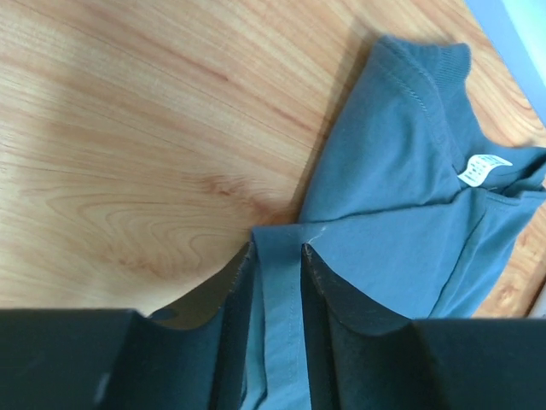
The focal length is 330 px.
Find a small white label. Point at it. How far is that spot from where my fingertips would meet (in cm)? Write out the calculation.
Where the fingertips would meet: at (276, 253), depth ~ 14.9 cm
Small white label: at (482, 164), depth ~ 22.2 cm
Forward = object depth - fingertip depth = 22.2 - 14.9 = 7.3 cm
Right of the fingertips ~ 13.8 cm
Down from the fingertips ~ -4.9 cm
Total distance = sqrt(forward**2 + right**2 + down**2) = sqrt(7.3**2 + 13.8**2 + (-4.9)**2) = 16.4 cm
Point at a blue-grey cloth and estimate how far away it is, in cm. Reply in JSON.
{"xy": [421, 239], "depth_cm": 20.9}
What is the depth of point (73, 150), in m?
0.100
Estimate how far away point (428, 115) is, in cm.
14.4
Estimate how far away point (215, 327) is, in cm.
6.3
